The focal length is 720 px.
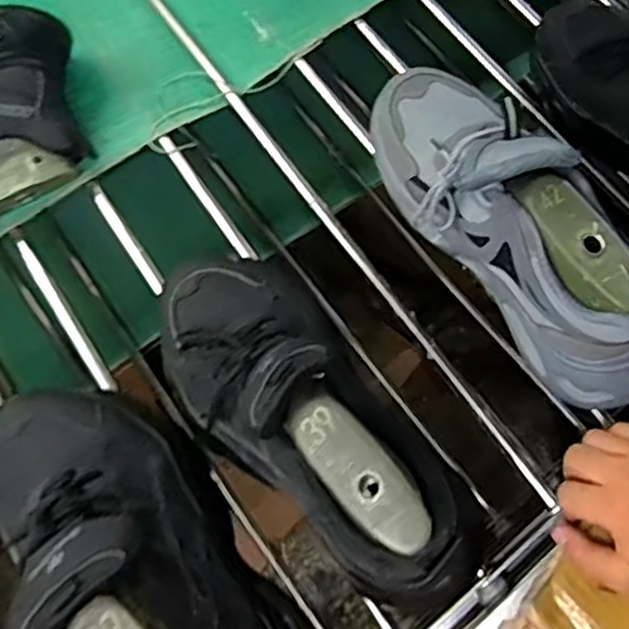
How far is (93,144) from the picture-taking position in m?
0.652

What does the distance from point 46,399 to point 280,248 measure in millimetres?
461

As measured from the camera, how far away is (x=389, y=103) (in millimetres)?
555

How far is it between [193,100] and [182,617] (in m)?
0.424

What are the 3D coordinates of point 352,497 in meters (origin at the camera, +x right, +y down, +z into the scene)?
(0.025, 0.096, 0.412)

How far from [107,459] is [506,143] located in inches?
12.63

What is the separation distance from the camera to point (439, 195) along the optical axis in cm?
50.4

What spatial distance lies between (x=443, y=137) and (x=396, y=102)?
54 mm

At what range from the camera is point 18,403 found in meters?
0.528

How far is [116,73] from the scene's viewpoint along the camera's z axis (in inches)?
26.76

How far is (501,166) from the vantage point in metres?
0.420

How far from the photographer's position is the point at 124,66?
2.237ft

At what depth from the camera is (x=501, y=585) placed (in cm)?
50.8

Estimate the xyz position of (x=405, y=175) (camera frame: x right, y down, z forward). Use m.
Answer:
(0.073, -0.111, 0.551)

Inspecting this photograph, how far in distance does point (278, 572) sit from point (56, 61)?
0.552m

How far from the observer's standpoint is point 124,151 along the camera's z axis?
25.66 inches

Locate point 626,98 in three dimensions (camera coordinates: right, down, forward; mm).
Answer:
(246, -171, 519)
